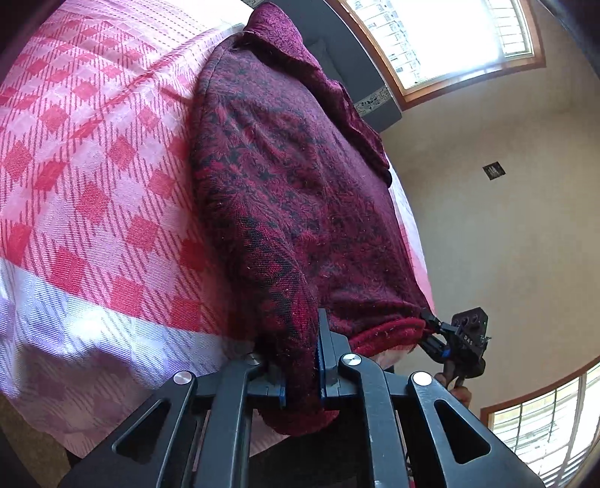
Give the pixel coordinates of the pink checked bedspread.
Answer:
(93,158)

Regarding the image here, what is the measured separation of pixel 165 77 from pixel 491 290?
1.928 m

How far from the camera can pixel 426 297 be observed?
0.630m

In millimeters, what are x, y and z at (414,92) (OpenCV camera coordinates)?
(914, -1285, 1343)

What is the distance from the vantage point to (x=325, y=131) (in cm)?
22.9

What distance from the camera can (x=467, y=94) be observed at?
1.173 meters

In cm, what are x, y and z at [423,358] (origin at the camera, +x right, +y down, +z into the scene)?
(92.0, 78.4, 142.9)

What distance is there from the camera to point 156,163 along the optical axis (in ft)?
0.292

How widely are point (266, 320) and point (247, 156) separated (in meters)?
0.088

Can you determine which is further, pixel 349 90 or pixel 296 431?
pixel 349 90

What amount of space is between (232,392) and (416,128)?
212.9 centimetres

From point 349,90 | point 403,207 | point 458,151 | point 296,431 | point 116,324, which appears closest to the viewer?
point 116,324

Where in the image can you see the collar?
(277,33)

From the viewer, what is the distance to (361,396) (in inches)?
2.35

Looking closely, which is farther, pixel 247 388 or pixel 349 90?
pixel 349 90

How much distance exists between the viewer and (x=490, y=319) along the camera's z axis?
3.945ft

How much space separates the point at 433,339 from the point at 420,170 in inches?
81.24

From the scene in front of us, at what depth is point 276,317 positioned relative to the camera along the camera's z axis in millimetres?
84

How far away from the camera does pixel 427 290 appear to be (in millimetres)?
668
